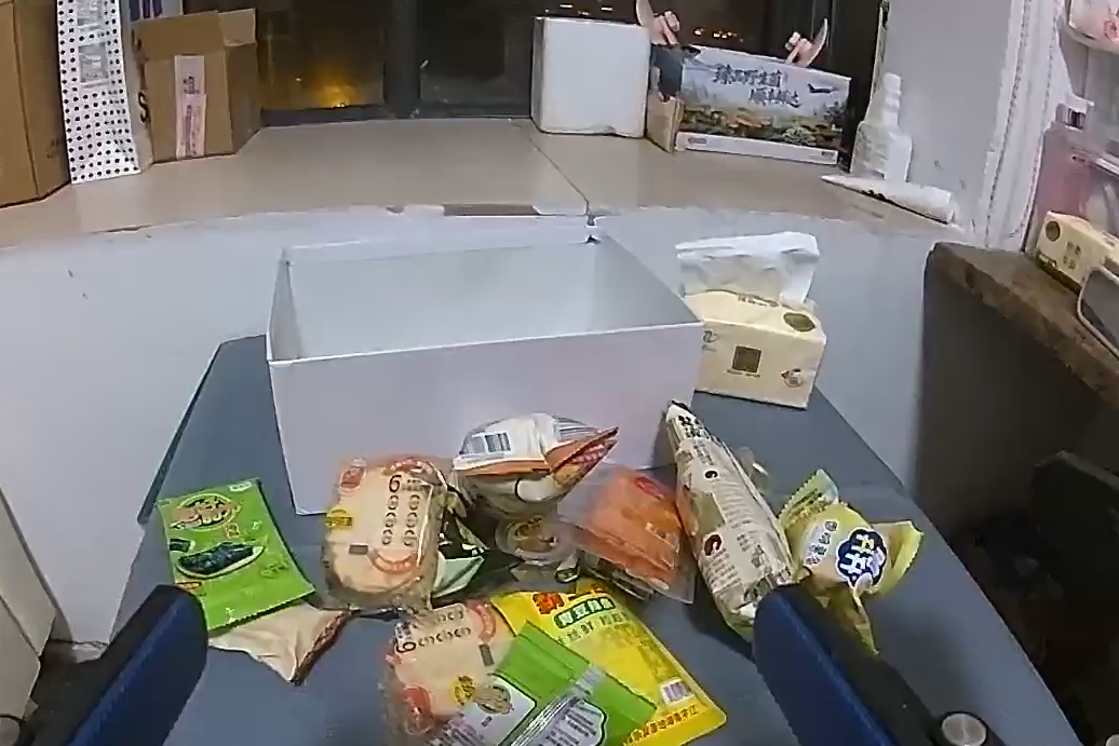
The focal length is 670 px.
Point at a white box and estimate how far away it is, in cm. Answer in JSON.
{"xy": [387, 367], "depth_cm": 39.0}
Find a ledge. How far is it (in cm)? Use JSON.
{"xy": [429, 163], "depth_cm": 76.8}
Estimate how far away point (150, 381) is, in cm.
67.0
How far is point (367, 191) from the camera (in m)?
0.66
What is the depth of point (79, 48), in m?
0.67
